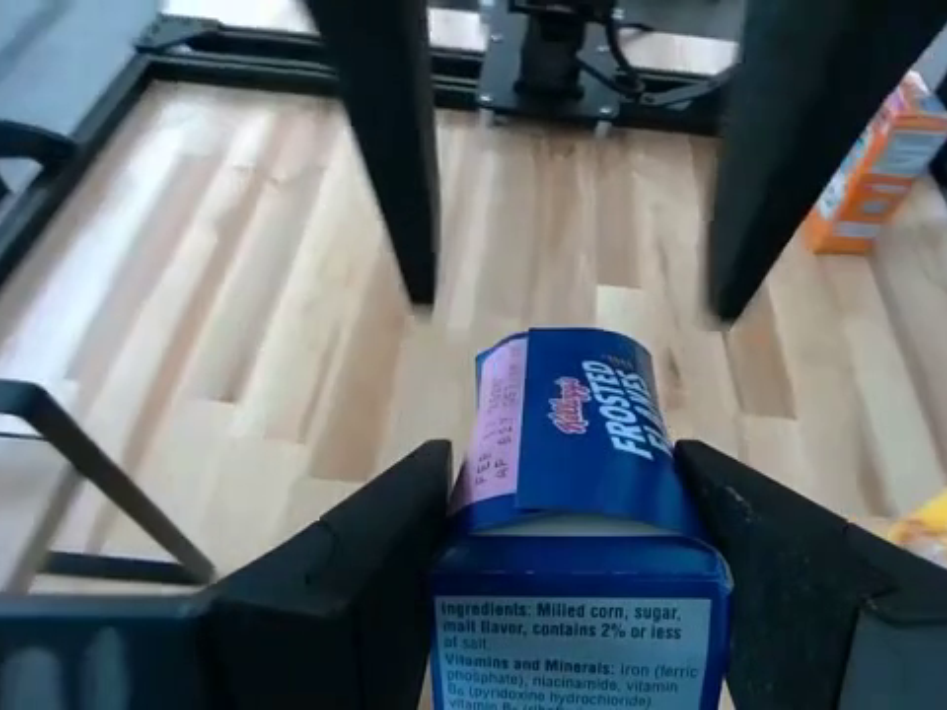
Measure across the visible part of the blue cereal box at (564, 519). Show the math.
True size ≈ 3.3 cm
Endpoints: (452, 519), (697, 519)
Size in the image = 697 − 452 = 245 px
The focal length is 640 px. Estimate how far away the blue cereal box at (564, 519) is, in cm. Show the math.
Distance from the camera = focal length × true size / size in the image = 640 × 3.3 / 245 = 8.6 cm
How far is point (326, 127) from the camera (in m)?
0.567
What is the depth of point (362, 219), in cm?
50.0
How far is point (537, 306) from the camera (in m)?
0.460
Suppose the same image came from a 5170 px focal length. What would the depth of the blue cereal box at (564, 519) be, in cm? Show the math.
Distance from the camera = focal length × true size / size in the image = 5170 × 3.3 / 245 = 69.6 cm
